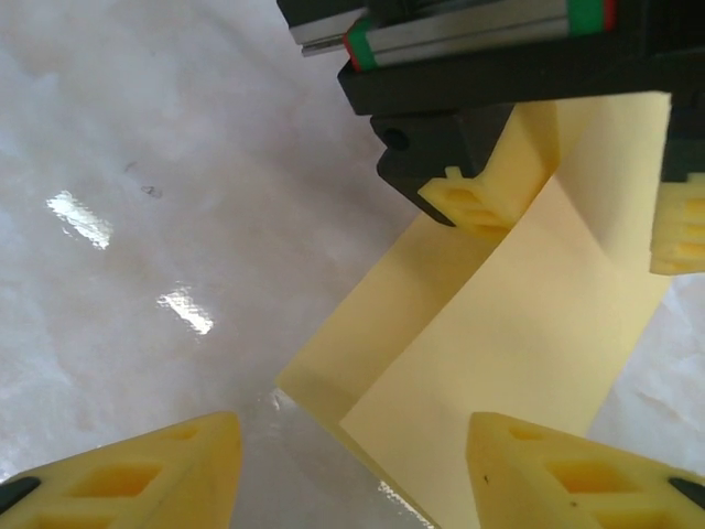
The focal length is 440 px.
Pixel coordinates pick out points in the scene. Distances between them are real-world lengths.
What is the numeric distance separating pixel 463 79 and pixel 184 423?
0.079 meters

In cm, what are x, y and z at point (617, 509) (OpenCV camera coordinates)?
(3.5, 3.2, 5.7)

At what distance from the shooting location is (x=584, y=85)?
6.2 cm

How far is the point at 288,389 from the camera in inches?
5.10

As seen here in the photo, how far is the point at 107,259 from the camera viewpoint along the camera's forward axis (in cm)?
12.2

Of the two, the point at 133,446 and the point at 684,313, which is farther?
the point at 684,313

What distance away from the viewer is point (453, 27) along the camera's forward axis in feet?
0.216

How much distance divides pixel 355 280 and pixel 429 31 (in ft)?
0.281

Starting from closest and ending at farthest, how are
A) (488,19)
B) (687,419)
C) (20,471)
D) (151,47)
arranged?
1. (488,19)
2. (20,471)
3. (151,47)
4. (687,419)

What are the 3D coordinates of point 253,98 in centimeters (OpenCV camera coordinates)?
(-3.3, -5.7, 14.3)

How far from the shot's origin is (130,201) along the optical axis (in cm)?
12.6

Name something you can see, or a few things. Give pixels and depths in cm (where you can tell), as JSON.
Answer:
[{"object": "glossy tabletop", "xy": [166, 165], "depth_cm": 13.1}, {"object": "yellow paper sheet", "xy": [518, 332]}]

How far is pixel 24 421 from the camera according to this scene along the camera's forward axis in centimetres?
10.9

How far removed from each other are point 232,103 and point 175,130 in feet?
0.068

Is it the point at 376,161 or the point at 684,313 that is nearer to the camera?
the point at 376,161

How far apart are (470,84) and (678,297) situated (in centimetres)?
17.2

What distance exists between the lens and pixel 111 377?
0.382 ft

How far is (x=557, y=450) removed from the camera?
0.072 m
